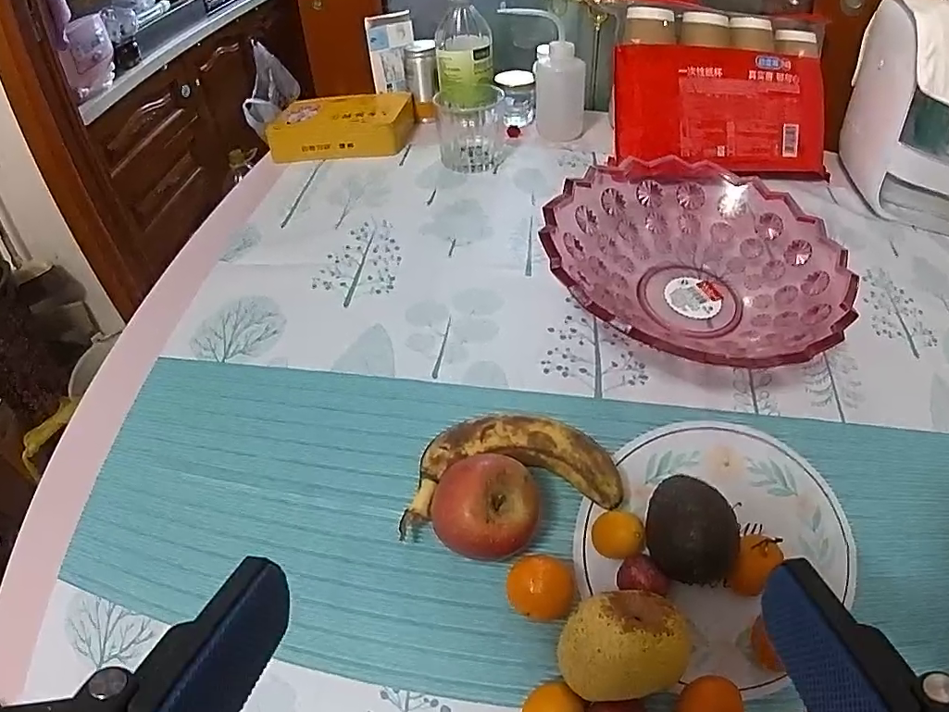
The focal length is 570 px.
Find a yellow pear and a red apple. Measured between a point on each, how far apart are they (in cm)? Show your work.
Yellow pear: at (622, 646), depth ≈ 26.2 cm
Red apple: at (483, 512), depth ≈ 32.3 cm
Gap across the image ≈ 9.2 cm
Depth gap = 32.3 − 26.2 = 6.1 cm
Total distance = √(gap across the image² + depth gap²) = √(9.2² + 6.1²) = 11.0 cm
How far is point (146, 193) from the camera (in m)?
1.243
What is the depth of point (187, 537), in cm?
36.3
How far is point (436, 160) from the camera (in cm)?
65.4
